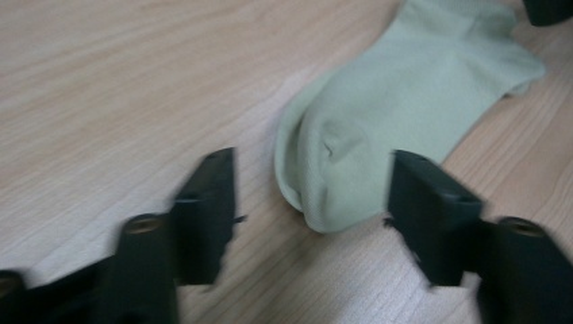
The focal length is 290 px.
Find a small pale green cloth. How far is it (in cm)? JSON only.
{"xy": [403, 100], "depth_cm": 16.1}
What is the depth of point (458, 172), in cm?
15.6
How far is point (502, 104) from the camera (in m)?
0.180
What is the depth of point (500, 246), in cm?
6.0
